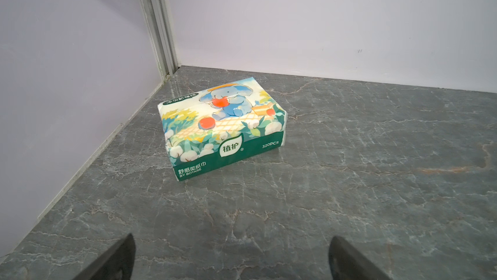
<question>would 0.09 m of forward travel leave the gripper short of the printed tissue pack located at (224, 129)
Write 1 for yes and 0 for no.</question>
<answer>1</answer>
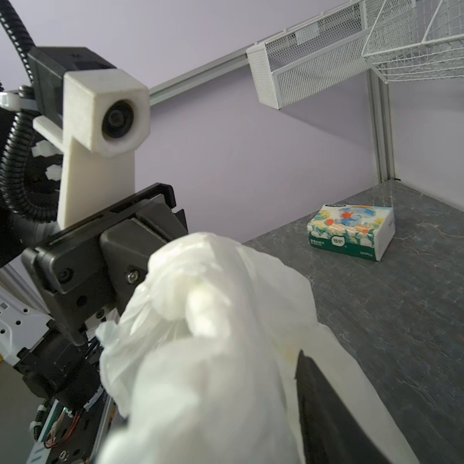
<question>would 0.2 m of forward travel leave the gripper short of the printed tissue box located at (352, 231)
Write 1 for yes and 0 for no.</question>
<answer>1</answer>
